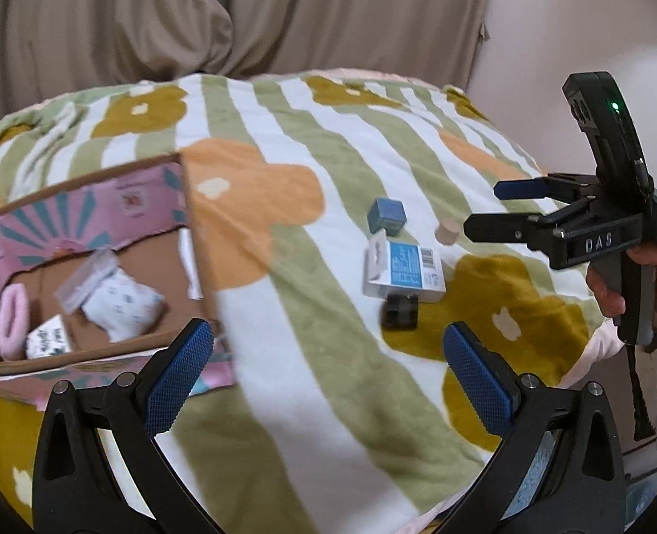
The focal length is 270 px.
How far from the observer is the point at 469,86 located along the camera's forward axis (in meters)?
0.95

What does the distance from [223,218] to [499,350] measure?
324 millimetres

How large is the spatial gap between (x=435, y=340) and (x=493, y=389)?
188mm

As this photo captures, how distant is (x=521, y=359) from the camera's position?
21.4 cm

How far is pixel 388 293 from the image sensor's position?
0.916 ft

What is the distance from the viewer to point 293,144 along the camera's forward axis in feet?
1.33

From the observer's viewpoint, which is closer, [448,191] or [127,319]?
[127,319]

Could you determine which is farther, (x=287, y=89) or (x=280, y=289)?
(x=287, y=89)

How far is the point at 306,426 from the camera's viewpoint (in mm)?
191

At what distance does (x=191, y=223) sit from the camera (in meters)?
0.17

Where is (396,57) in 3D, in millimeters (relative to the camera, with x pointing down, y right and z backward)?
(-858, 285, -861)

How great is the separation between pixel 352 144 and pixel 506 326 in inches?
13.60

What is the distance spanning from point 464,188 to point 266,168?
325 millimetres

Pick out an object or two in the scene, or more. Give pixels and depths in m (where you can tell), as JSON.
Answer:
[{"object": "small white printed packet", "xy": [48, 341]}, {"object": "white patterned pouch", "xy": [122, 303], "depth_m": 0.179}]

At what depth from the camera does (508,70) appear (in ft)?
2.39

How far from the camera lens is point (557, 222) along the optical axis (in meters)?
0.10

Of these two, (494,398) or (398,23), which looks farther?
(398,23)

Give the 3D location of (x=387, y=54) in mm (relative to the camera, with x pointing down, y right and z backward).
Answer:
(-853, 241, -841)
